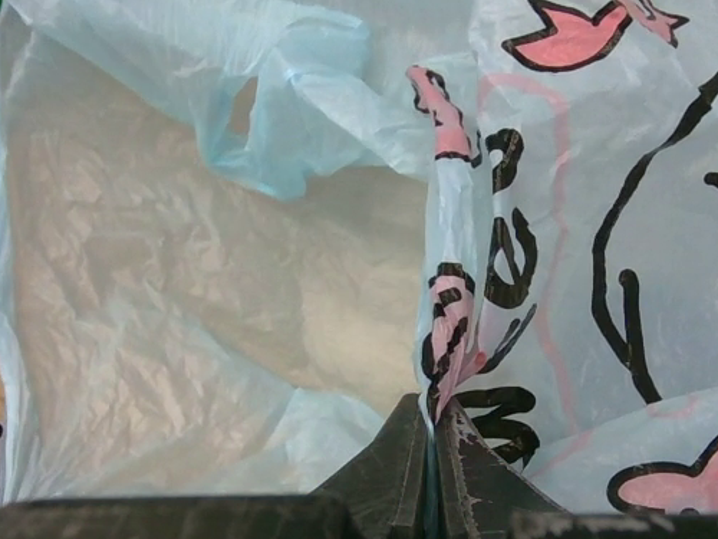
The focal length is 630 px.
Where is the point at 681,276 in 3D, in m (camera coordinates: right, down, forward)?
(0.078, 0.002, 0.143)

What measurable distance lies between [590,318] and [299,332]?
0.173 meters

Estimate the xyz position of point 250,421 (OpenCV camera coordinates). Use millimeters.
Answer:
(-45, 64, 267)

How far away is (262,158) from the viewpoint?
25.4cm

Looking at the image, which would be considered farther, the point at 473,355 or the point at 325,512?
the point at 473,355

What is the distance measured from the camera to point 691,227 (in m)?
0.143

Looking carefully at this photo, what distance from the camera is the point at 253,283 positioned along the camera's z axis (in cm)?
29.6

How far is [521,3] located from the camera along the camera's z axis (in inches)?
5.56

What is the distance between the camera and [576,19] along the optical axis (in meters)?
0.138

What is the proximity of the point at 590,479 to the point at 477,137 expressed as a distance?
0.256ft

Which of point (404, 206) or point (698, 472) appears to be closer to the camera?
point (698, 472)

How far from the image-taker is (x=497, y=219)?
0.127m

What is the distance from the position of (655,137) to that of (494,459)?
86 mm

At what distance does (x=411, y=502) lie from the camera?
7.9 centimetres

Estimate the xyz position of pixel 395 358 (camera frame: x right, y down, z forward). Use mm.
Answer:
(17, 40, 276)

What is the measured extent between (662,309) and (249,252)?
0.200 m

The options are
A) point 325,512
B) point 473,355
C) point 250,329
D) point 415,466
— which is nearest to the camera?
point 325,512

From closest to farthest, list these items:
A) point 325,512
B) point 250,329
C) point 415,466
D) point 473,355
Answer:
1. point 325,512
2. point 415,466
3. point 473,355
4. point 250,329

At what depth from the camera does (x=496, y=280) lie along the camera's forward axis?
4.93 inches

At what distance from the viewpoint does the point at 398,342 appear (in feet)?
0.910

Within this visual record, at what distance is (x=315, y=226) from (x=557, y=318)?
0.181 meters

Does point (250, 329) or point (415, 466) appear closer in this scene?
point (415, 466)
